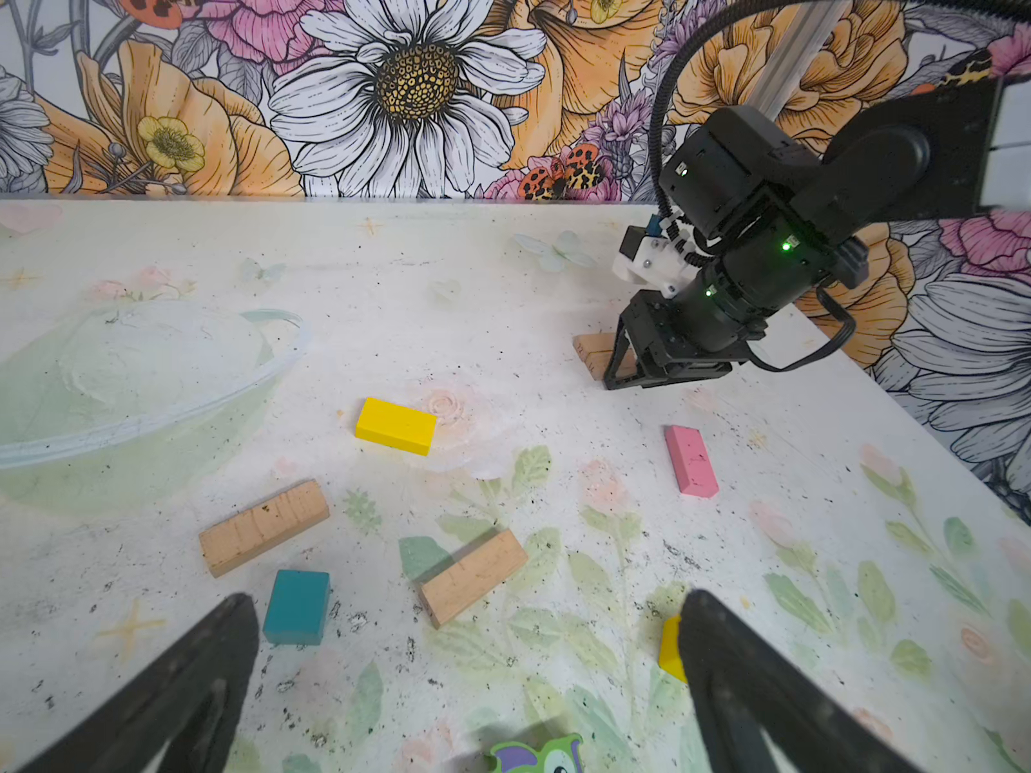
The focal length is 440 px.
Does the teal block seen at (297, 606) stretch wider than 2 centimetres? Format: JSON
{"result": true}
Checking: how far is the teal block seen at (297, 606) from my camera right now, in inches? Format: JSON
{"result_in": 9.7}
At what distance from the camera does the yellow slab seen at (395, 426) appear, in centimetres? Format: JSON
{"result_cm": 35.0}
